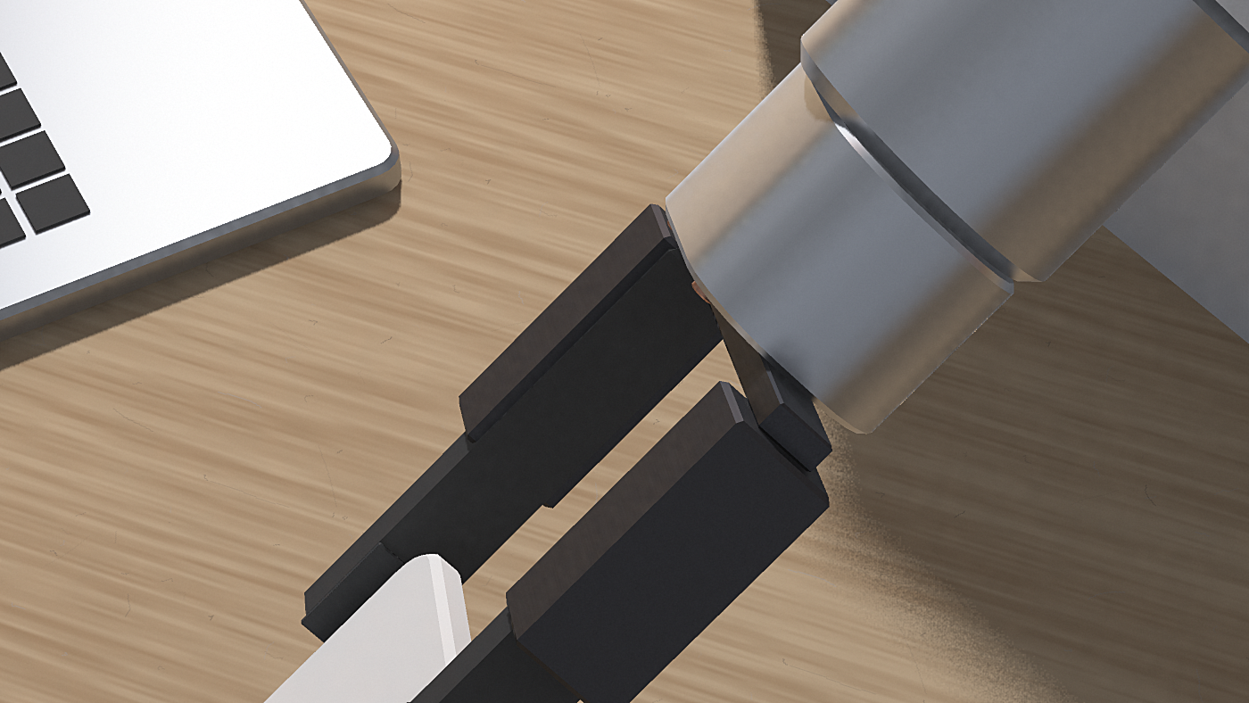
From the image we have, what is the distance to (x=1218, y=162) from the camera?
1.21 m

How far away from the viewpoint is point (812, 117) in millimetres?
807

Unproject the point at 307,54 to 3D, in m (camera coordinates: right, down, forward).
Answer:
(-0.089, -0.084, 1.321)

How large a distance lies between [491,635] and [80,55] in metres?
0.56

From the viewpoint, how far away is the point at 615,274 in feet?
2.85

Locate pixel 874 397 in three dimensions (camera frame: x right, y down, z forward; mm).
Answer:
(43, 8, 803)

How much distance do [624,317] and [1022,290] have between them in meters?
0.41

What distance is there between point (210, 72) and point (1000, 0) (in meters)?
0.56

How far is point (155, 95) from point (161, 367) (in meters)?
0.09

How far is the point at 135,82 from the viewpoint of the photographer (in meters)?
1.32

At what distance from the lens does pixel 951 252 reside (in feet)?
2.60

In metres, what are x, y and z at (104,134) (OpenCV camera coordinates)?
(-0.145, -0.060, 1.305)

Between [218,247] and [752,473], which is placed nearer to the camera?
[752,473]

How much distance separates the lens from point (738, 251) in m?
0.80

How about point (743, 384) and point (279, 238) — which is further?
point (279, 238)

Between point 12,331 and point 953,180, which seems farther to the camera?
point 12,331

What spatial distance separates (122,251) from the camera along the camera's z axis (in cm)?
127.5

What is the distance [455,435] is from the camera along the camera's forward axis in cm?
123.9

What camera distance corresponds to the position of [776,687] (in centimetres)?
117.7

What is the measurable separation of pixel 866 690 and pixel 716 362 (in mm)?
117

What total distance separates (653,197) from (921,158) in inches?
19.81
